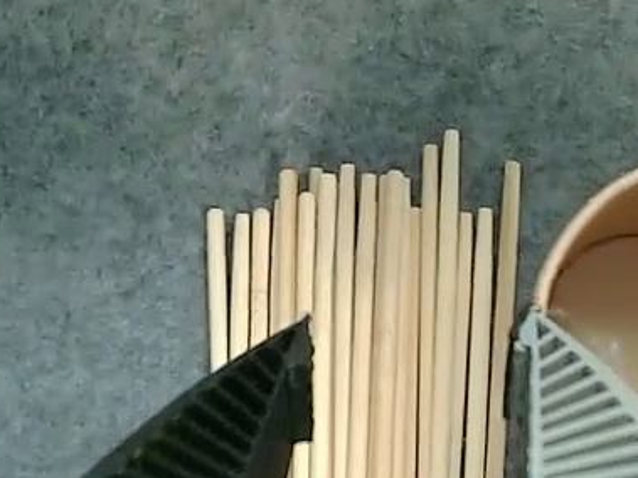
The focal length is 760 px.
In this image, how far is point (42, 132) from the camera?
25.3 centimetres

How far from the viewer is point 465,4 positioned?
0.239 m

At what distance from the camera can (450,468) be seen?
231mm

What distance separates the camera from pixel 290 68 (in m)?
0.245

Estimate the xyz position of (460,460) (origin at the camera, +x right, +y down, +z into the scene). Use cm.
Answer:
(4.3, 6.7, 23.1)

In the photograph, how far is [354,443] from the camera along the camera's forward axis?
233 mm

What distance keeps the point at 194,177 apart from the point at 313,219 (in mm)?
43

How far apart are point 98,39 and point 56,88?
2.1 cm

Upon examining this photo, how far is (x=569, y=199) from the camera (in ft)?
0.760

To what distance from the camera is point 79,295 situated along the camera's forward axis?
248 mm

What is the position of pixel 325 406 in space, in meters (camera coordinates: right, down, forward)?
(0.002, 0.051, 0.234)

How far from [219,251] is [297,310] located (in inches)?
1.21

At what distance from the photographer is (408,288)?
232 mm

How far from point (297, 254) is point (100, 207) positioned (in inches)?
2.63

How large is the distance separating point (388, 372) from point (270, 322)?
0.040 m

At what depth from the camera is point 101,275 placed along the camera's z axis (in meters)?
0.247

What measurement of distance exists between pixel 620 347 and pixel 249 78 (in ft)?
0.468

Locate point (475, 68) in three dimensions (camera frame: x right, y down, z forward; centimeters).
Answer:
(4.9, -5.4, 23.8)
